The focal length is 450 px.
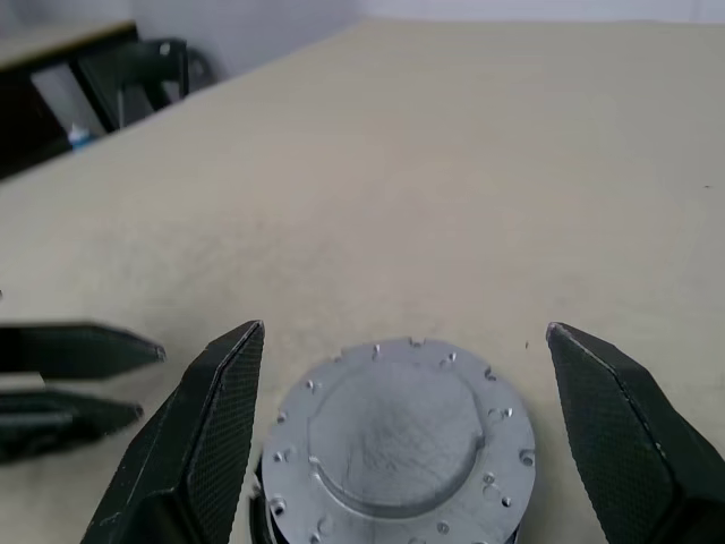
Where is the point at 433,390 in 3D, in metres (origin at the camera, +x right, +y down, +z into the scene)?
(0.022, 0.035, 0.130)

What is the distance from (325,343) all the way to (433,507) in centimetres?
10.8

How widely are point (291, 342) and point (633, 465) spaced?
162 mm

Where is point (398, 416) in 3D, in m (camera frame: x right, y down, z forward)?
(0.012, 0.041, 0.125)

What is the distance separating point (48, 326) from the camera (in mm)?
159

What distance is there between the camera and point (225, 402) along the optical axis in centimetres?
7.6

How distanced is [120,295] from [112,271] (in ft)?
0.11

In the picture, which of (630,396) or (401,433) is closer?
(630,396)

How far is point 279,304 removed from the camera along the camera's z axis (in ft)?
0.78

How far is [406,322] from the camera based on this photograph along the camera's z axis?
0.686 ft

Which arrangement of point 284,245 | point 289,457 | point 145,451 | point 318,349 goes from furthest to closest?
point 284,245 → point 318,349 → point 289,457 → point 145,451

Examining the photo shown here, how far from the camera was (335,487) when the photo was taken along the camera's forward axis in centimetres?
11.4

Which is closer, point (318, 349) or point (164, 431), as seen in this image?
point (164, 431)

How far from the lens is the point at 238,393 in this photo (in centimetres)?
8.2

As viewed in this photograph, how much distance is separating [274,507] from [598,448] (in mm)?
79

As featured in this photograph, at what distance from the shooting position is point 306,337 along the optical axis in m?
0.21

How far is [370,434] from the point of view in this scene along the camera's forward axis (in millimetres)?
123

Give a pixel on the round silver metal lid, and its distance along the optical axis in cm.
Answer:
(400, 449), 11.8 cm
